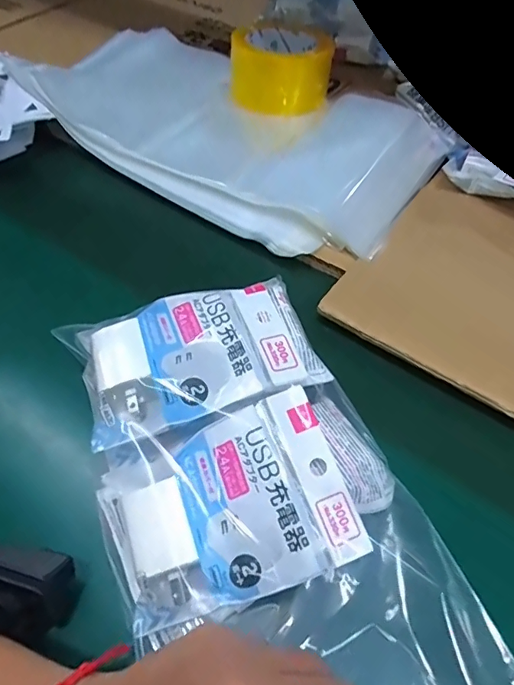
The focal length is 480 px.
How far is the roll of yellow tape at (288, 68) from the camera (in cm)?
52.2
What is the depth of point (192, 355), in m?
0.29
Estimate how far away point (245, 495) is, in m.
0.25
